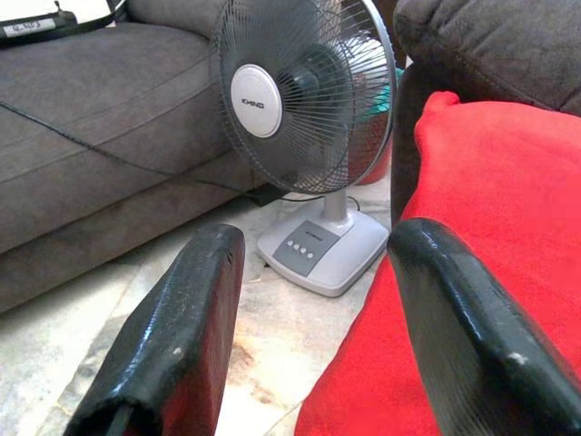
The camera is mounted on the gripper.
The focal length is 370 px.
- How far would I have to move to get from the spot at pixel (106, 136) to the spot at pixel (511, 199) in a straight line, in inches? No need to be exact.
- 23 inches.
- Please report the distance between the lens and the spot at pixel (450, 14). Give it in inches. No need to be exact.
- 13 inches.
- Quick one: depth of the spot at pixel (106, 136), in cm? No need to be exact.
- 60 centimetres.
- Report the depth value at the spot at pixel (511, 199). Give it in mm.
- 257 millimetres.
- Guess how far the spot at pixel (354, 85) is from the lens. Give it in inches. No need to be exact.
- 19 inches.
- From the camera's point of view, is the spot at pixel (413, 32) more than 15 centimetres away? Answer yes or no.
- Yes.
